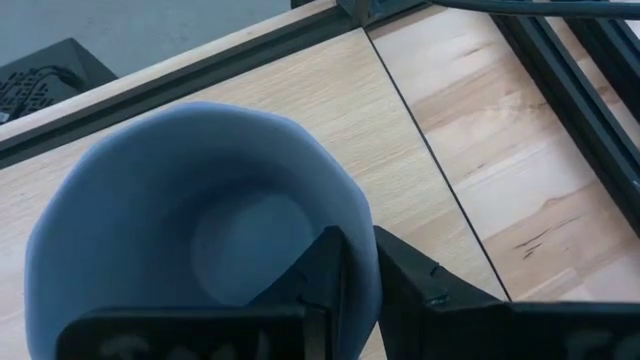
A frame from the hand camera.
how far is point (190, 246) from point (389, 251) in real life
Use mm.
That's roughly 86mm.
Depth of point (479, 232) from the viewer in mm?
227mm or so.
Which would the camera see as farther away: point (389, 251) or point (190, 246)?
It's point (190, 246).
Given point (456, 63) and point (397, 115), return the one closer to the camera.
Closer: point (397, 115)
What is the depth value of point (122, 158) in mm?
Depth: 94mm.
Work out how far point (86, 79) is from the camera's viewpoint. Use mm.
It's about 525mm away.
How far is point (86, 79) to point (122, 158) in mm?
Roughly 564mm.
